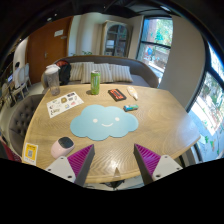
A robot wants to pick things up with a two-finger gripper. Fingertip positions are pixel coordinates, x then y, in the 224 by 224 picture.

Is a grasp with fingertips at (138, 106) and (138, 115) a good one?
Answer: No

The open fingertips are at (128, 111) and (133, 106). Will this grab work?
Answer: No

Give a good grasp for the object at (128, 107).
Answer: [[129, 104], [135, 112]]

